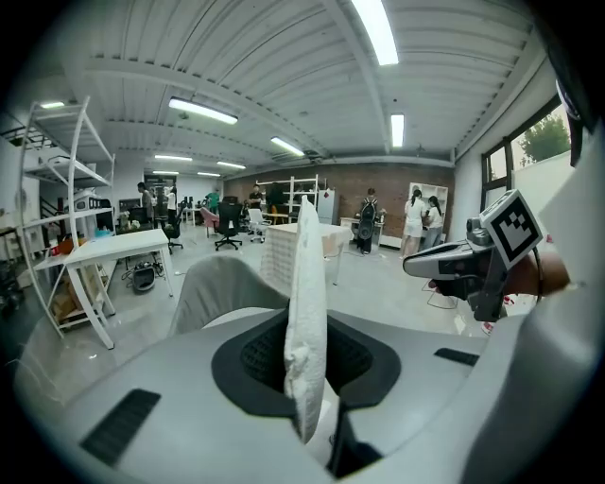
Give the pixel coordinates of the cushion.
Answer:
(307, 285)

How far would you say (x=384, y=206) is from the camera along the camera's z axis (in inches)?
157.39

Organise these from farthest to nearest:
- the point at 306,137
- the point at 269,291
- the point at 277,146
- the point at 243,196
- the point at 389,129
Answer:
the point at 243,196 > the point at 277,146 > the point at 306,137 > the point at 389,129 > the point at 269,291

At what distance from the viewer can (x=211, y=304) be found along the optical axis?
53.0cm

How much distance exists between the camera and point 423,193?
3.18 m

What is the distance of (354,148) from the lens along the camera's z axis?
12.979 ft

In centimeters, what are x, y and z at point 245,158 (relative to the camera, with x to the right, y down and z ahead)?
(-227.9, -327.5, 520.6)

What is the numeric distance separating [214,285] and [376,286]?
6.936 ft

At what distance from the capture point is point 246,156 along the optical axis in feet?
16.49

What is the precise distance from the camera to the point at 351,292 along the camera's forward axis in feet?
5.87

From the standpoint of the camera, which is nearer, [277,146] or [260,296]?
[260,296]

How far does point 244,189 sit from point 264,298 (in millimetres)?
6638

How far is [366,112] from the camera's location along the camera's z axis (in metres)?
2.11

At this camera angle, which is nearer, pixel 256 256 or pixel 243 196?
pixel 256 256

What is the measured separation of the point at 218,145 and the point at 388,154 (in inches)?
208.26

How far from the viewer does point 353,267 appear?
2.62m

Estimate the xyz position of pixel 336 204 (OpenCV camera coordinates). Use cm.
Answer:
(111.8, -107.2, 443.0)

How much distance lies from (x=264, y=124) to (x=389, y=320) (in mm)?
4319
